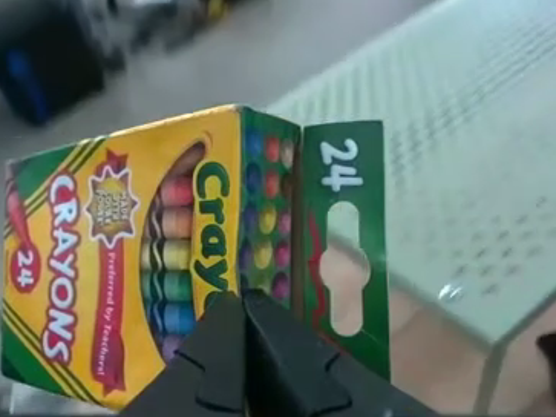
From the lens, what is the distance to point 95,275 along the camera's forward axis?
13.3 centimetres

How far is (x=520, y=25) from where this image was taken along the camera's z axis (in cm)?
41.4

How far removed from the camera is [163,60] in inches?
112.81

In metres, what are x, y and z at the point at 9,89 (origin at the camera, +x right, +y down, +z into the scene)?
(-1.404, -0.627, 2.424)

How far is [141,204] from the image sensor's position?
129mm

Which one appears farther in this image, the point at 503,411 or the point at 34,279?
the point at 503,411

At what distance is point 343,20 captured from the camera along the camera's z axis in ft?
9.231

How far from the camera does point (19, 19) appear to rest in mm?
2252

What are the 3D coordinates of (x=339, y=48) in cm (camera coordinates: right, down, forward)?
(29.3, -80.3, 259.1)

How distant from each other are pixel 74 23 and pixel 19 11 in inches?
10.58

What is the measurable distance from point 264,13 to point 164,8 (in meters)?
0.814

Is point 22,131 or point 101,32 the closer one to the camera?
point 22,131

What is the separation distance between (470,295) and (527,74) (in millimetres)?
194

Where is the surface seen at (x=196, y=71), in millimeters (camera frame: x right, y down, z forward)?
(-451, -749, 2695)

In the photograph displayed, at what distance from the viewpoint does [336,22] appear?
2.814 metres

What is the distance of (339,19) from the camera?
283.6 centimetres

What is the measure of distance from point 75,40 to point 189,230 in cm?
270.4

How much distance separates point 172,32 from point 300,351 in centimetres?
333.7

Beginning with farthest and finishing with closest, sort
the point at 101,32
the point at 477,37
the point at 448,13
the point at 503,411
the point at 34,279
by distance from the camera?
the point at 101,32
the point at 448,13
the point at 477,37
the point at 503,411
the point at 34,279

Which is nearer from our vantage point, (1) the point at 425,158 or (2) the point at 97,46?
(1) the point at 425,158

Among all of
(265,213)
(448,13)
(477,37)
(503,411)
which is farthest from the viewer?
(448,13)

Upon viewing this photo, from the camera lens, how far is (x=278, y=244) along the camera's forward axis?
12.7 cm

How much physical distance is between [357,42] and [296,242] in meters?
2.645
